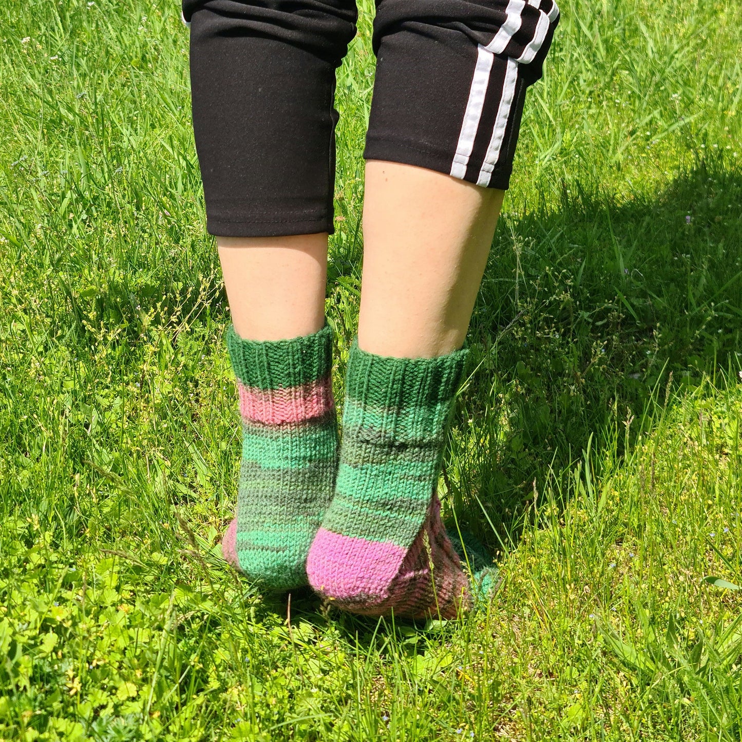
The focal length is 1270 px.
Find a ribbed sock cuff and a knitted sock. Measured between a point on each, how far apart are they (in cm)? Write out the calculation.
Ribbed sock cuff: at (401, 395), depth ≈ 98.5 cm
Knitted sock: at (391, 493), depth ≈ 101.9 cm
Offset across the image ≈ 8.0 cm
Depth offset = 101.9 - 98.5 = 3.4 cm
Total distance = √(offset across the image² + depth offset²) = √(8.0² + 3.4²) = 8.7 cm
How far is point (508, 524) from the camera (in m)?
1.209
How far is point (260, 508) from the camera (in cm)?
105.3
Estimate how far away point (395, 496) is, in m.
1.020
